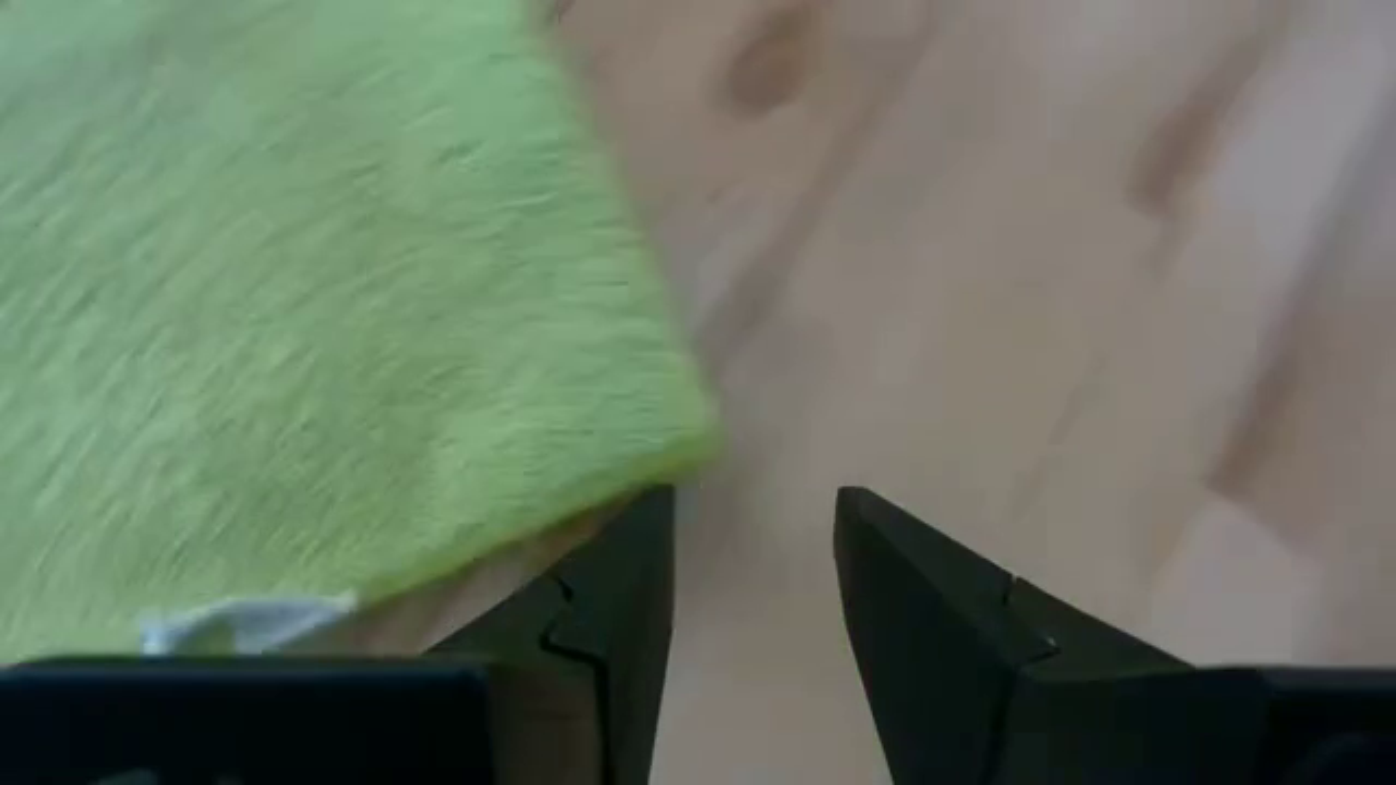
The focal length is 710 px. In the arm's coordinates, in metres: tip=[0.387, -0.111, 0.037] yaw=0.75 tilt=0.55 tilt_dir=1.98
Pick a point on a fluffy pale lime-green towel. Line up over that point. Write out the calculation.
Fluffy pale lime-green towel: pixel (308, 206)
Where the gripper would land: (708, 521)
Error right in the image ≈ -0.086 m
Error up in the image ≈ 0.065 m
Image right, in the arm's axes = (cos(yaw), sin(yaw)) = (cos(0.75), sin(0.75)) = (0.732, 0.682)
Image up, in the arm's axes = (-sin(yaw), cos(yaw)) = (-0.682, 0.732)
Move = error right · image right + error up · image up = -0.086 · (0.732, 0.682) + 0.065 · (-0.682, 0.732) = (-0.107, -0.011) m
Target = tip + move = (0.387, -0.111) + (-0.107, -0.011) = (0.280, -0.122) m
Length of the move = √((-0.107)² + (-0.011)²) = 0.108 m
Already lined up (within 0.02 m)? 0.108 ≥ 0.02, so no
